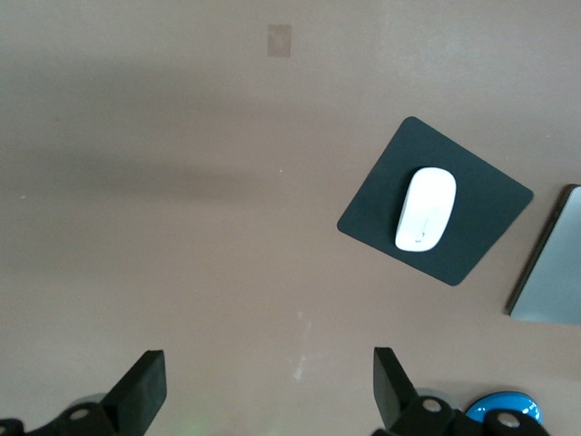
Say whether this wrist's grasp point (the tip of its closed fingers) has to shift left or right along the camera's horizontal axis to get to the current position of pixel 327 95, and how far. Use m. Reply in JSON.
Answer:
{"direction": "right", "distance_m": 0.048}

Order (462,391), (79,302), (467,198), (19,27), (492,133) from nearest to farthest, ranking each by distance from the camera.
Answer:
(19,27) → (492,133) → (467,198) → (79,302) → (462,391)

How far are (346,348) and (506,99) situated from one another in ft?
1.307

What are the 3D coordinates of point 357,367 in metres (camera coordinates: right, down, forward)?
(0.102, 0.232, 0.560)

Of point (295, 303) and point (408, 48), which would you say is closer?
point (408, 48)

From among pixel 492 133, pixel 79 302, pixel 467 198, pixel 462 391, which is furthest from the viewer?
pixel 462 391

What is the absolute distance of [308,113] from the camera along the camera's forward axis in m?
0.392

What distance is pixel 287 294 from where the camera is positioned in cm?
49.4

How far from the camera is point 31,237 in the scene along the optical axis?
1.438 ft

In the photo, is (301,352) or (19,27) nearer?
(19,27)

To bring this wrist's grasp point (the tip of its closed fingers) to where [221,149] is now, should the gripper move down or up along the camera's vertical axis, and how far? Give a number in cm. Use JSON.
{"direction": "up", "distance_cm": 14.6}

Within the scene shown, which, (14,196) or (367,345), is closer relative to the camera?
(14,196)

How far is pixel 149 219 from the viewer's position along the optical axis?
436 millimetres

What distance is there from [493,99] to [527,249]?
221 millimetres

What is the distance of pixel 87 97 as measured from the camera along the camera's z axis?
0.374 m

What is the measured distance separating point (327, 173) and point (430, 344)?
1.082 feet

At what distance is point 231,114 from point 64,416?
1.100ft

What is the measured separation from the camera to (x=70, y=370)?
0.533 m

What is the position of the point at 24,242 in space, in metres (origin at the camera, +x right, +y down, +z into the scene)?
(-0.341, 0.027, 0.441)

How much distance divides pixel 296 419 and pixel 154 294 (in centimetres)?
33.5

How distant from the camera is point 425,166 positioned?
1.394 ft

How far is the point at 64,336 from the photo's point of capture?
1.660 feet

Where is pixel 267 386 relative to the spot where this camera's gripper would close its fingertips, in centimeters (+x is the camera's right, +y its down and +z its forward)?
(-3.2, 20.5, 40.4)

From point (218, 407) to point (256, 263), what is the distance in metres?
0.288

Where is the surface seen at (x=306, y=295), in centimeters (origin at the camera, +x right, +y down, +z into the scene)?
(1.8, 10.4, 49.6)

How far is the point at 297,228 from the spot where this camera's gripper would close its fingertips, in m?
0.293

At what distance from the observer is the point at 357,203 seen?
17.34 inches
